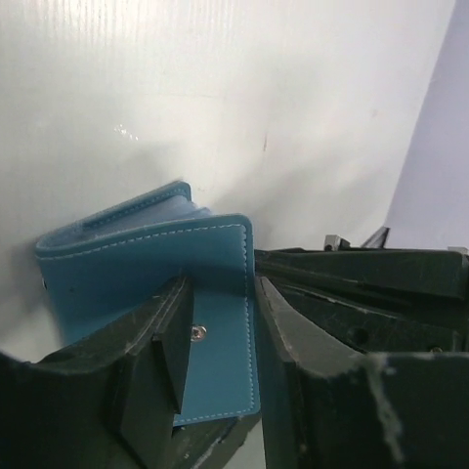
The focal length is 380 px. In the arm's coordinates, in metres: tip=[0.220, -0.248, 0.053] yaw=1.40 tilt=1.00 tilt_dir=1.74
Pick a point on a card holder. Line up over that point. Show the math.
Card holder: pixel (105, 263)
Where the gripper would land: (219, 278)
Gap right in the picture ≈ -0.029 m
Gap up in the picture ≈ 0.012 m
Picture right, in the arm's axes = (cos(yaw), sin(yaw)) = (cos(1.40), sin(1.40)) = (0.170, 0.985)
Picture up, in the arm's axes = (-sin(yaw), cos(yaw)) = (-0.985, 0.170)
Move = gap right × picture right + gap up × picture up = -0.029 × (0.170, 0.985) + 0.012 × (-0.985, 0.170) = (-0.017, -0.027) m
Target = tip + move = (0.220, -0.248) + (-0.017, -0.027) = (0.203, -0.275) m
Distance to move = √((-0.017)² + (-0.027)²) = 0.032 m
Already lined up (within 0.02 m)? 0.032 ≥ 0.02, so no
